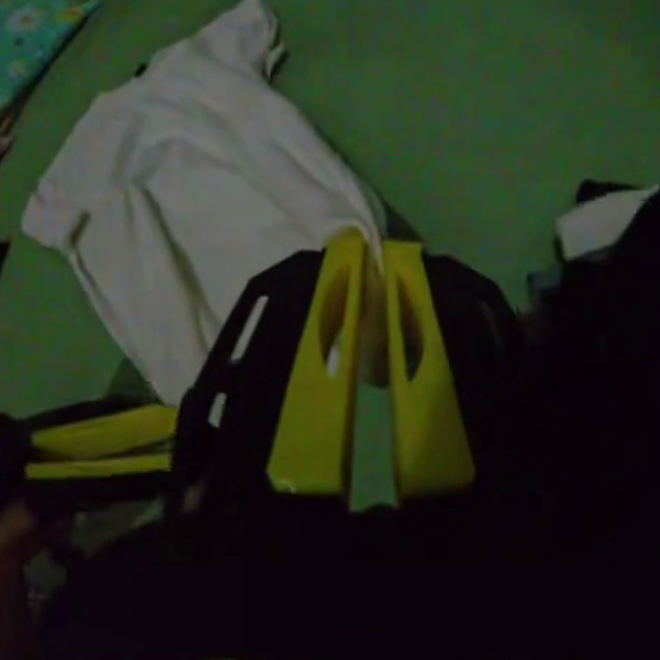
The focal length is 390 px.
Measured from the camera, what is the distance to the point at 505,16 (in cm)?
32.9

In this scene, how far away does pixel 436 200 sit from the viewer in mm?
307

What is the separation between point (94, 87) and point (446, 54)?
666 mm

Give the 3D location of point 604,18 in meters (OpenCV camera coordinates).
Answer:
(0.307, -0.348, 0.285)

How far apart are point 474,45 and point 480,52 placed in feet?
0.048

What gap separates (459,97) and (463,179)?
10.0 cm

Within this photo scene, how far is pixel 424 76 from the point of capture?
1.129ft

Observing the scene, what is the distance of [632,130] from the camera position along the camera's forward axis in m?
0.257

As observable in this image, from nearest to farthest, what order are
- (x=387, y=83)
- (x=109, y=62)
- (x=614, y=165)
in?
(x=614, y=165) → (x=387, y=83) → (x=109, y=62)

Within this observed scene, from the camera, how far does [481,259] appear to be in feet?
0.922

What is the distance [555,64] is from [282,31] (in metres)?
0.368

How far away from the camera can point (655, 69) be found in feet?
0.838

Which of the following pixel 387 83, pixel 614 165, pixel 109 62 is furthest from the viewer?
pixel 109 62

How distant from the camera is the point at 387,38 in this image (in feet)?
1.235

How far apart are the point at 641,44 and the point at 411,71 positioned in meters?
0.269

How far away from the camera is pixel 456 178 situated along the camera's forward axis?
305mm

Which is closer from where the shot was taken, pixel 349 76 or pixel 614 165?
pixel 614 165

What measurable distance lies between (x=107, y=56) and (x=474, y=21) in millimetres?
740

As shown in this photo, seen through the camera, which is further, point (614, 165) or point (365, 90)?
point (365, 90)

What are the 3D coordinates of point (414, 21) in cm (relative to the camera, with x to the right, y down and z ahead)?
(9.1, -36.4, 37.1)

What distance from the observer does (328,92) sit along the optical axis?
38.2 cm

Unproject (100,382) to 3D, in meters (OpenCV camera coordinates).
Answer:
(-0.244, 0.062, 0.393)
